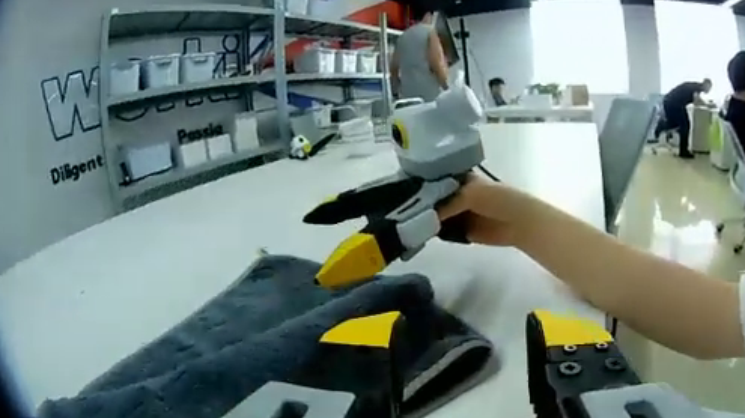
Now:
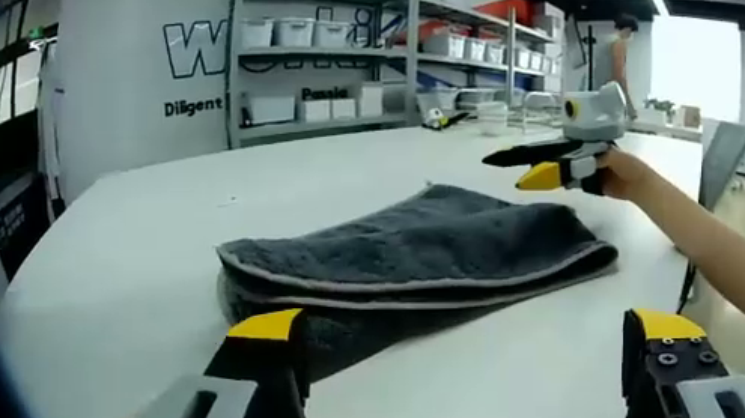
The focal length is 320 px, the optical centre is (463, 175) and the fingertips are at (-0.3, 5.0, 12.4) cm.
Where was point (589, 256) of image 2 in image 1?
[449, 368]
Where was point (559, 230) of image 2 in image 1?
[406, 329]
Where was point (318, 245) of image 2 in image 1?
[107, 403]
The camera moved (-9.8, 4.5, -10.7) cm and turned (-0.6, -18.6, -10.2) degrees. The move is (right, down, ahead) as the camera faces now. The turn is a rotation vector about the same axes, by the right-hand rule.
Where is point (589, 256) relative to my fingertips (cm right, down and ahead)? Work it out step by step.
Same point in image 1: (449, 368)
Lens distortion: large, but it mostly cancels out here
With the camera's turn undone = (449, 368) rotated by (0.6, 18.6, 10.2) degrees = (519, 371)
Parallax in y = 371 - 256 = 115 px
Pixels from centre = 371 - 175 = 196 px
Depth = (focal length × move down - pixels from centre × move ahead) / parallax = (320 × 4.5 - 196 × (-10.7)) / 115 = (1440 - (-2097.2)) / 115 = 3537.2 / 115 = 30.8 cm
Right of the camera ≈ 13.1 cm
Down from the camera ≈ 8.4 cm
Offset = (right, down, depth) - fingertips = (13.1, 8.4, 30.8) - (-0.3, 5.0, 12.4) = (13.4, 3.4, 18.4) cm
If I closed now, would that point be between the fingertips? no
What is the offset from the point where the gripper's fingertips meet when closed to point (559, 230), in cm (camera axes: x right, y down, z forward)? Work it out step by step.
Same point in image 1: (406, 329)
Lens distortion: large, but it mostly cancels out here
With the camera's turn undone = (406, 329) rotated by (0.6, 18.6, 10.2) degrees = (485, 319)
Parallax in y = 319 - 230 = 89 px
Pixels from centre = 319 - 175 = 144 px
Depth = (focal length × move down - pixels from centre × move ahead) / parallax = (320 × 4.5 - 144 × (-10.7)) / 89 = (1440 - (-1540.8)) / 89 = 2980.8 / 89 = 33.5 cm
Right of the camera ≈ 10.4 cm
Down from the camera ≈ 6.0 cm
Offset = (right, down, depth) - fingertips = (10.4, 6.0, 33.5) - (-0.3, 5.0, 12.4) = (10.7, 1.0, 21.1) cm
If I closed now, would that point be between the fingertips? no
